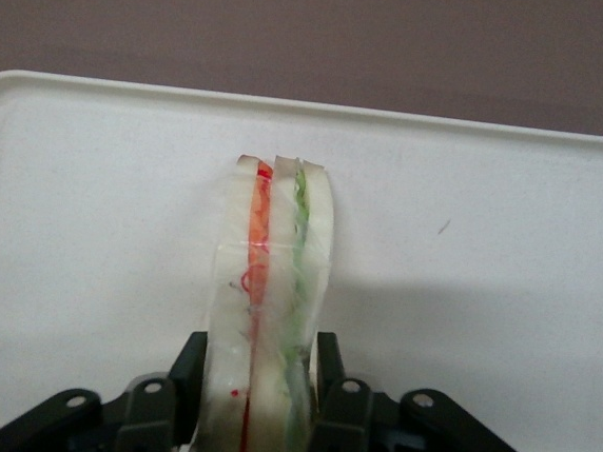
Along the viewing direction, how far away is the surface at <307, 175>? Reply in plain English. The distance from the camera to the surface at <307, 175> comes out to 18 cm.
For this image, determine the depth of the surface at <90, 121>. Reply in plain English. The z-distance from the camera to the surface at <90, 121> is 22 cm.
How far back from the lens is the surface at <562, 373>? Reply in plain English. The surface at <562, 373> is at a depth of 23 cm.
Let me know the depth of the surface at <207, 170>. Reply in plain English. The camera is separated from the surface at <207, 170> by 22 cm.
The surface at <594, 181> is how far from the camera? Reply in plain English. The z-distance from the camera to the surface at <594, 181> is 23 cm.
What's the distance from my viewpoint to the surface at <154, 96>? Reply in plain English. The camera is separated from the surface at <154, 96> by 22 cm.
